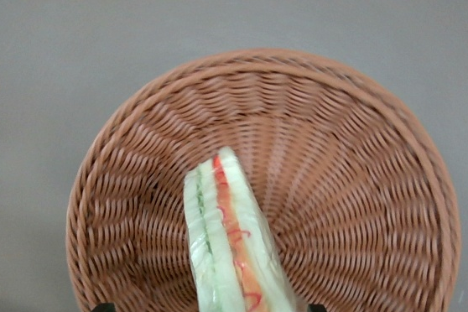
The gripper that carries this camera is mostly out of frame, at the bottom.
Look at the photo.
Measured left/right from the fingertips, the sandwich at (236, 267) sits 1 cm to the right.
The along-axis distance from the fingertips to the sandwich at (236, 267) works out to 4 cm.
